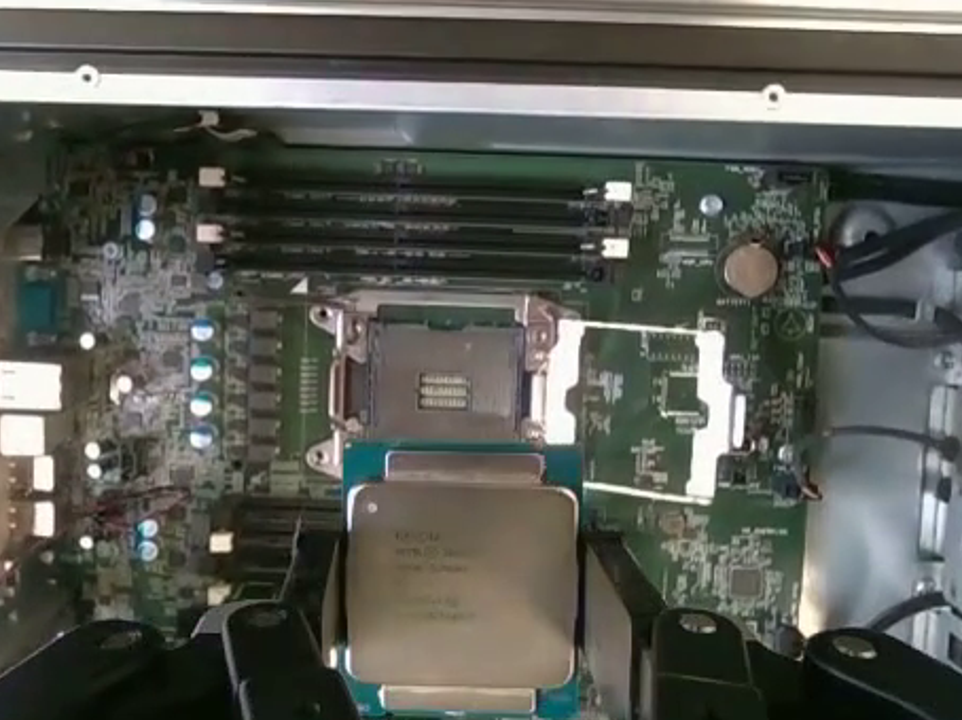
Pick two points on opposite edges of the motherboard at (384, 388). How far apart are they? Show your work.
Physical size ~ 28.2 cm
Edge pixels: (81, 373), (814, 410)
Size in pixels = sqrt((814 - 81)**2 + (410 - 373)**2) = 734 px
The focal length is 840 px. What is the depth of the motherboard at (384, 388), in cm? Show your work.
Depth = focal length * physical size / size in pixels = 840 * 28.2 / 734 = 32.3 cm
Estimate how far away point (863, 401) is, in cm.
33.6
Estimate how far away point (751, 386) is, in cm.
32.2
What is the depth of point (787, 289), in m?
0.32
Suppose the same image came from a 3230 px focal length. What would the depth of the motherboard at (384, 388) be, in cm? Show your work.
Depth = focal length * physical size / size in pixels = 3230 * 28.2 / 734 = 124.1 cm
